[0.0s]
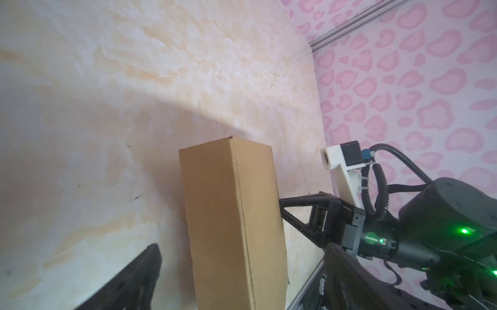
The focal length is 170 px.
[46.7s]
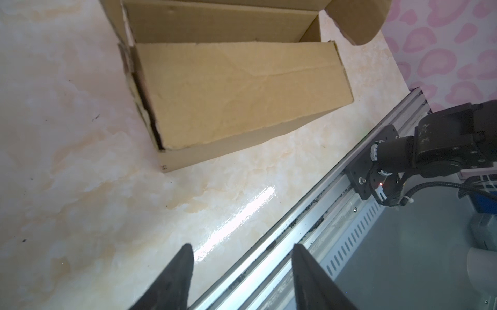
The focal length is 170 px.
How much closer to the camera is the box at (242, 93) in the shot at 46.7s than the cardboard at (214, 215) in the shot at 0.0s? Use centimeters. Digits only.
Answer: 3
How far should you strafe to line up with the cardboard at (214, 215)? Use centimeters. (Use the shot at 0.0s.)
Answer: left: 2
